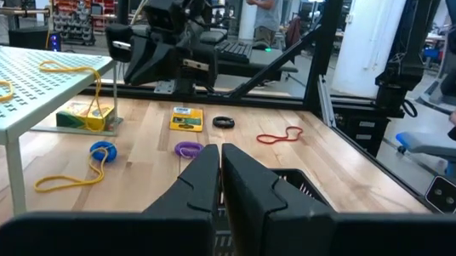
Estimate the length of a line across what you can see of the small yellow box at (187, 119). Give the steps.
Real size ~ 7.3 cm
Edges: (171, 118), (203, 120)
Size in the image = sqrt((203 - 171)**2 + (120 - 118)**2) = 32 px
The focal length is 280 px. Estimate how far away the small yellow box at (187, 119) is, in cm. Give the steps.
Depth = focal length * real size / size in the image = 280 * 7.3 / 32 = 63.9 cm
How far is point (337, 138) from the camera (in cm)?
62.8
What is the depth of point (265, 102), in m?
0.80
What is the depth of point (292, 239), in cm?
5.0
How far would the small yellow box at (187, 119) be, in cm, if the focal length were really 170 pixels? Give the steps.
Depth = focal length * real size / size in the image = 170 * 7.3 / 32 = 38.8 cm
